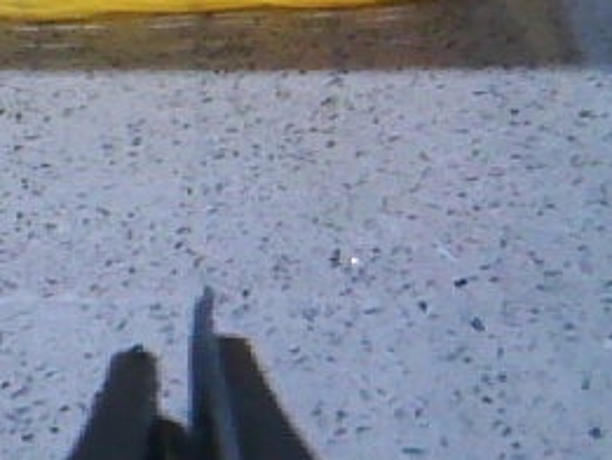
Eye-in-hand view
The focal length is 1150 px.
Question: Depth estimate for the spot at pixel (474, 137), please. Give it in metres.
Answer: ~0.263 metres.

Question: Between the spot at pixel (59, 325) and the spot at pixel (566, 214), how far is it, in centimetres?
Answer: ~10.4 centimetres.

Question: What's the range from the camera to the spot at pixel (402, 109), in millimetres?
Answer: ~273 millimetres.

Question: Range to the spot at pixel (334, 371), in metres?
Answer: ~0.207 metres.

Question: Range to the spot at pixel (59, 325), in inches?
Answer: ~8.5 inches.

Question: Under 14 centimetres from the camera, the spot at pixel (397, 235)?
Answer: No.

